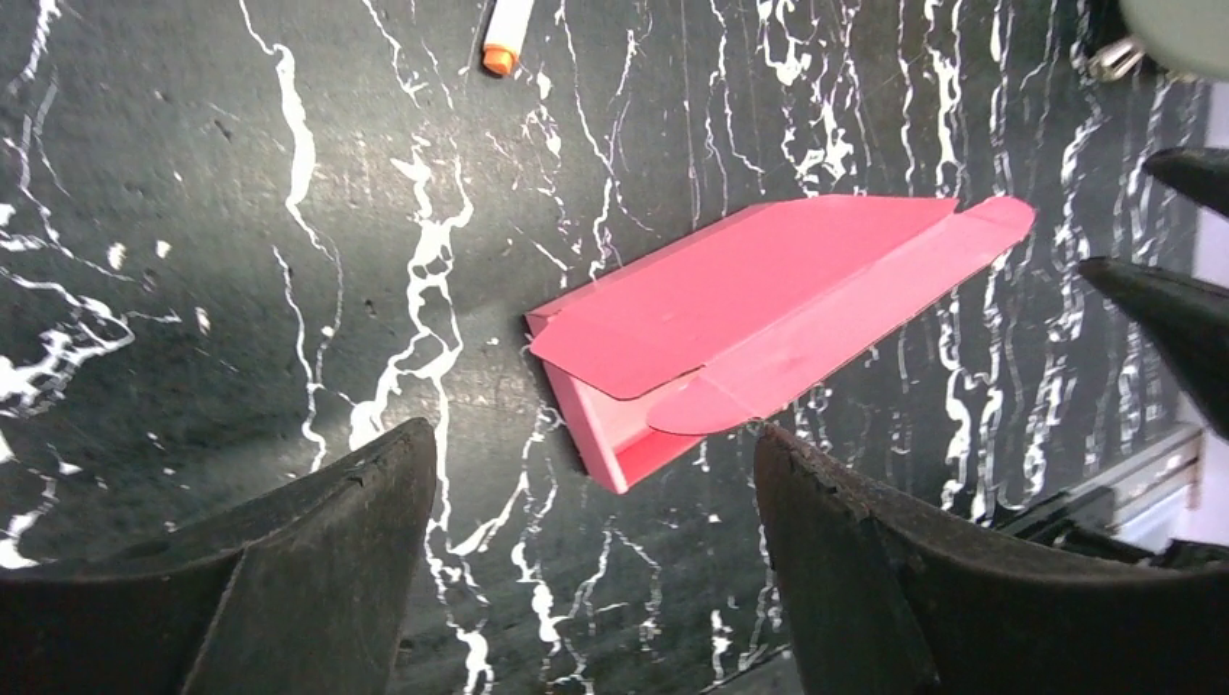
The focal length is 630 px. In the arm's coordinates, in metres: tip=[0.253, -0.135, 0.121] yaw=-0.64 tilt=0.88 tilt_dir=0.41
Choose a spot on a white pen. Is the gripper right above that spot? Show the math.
White pen: pixel (500, 42)
Spot straight below the gripper: (452, 366)
Error right in the image ~ 0.017 m
Error up in the image ~ 0.118 m
Image right, in the arm's axes = (cos(yaw), sin(yaw)) = (cos(-0.64), sin(-0.64)) = (0.802, -0.597)
Image up, in the arm's axes = (-sin(yaw), cos(yaw)) = (0.597, 0.802)
Move = error right * image right + error up * image up = 0.017 * (0.802, -0.597) + 0.118 * (0.597, 0.802) = (0.084, 0.084) m
Goal = tip + move = (0.253, -0.135) + (0.084, 0.084) = (0.337, -0.051) m
Length of the move = sqrt(0.084**2 + 0.084**2) = 0.119 m
Lined up (within 0.02 m)? 0.119 >= 0.02, so no
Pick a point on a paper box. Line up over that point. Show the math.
Paper box: pixel (684, 346)
Spot straight below the gripper: (452, 366)
Error right in the image ~ 0.040 m
Error up in the image ~ 0.015 m
Image right, in the arm's axes = (cos(yaw), sin(yaw)) = (cos(-0.64), sin(-0.64)) = (0.802, -0.597)
Image up, in the arm's axes = (-sin(yaw), cos(yaw)) = (0.597, 0.802)
Move = error right * image right + error up * image up = 0.040 * (0.802, -0.597) + 0.015 * (0.597, 0.802) = (0.041, -0.012) m
Goal = tip + move = (0.253, -0.135) + (0.041, -0.012) = (0.294, -0.147) m
Length of the move = sqrt(0.041**2 + (-0.012)**2) = 0.043 m
Lined up already (within 0.02 m)? 0.043 >= 0.02, so no
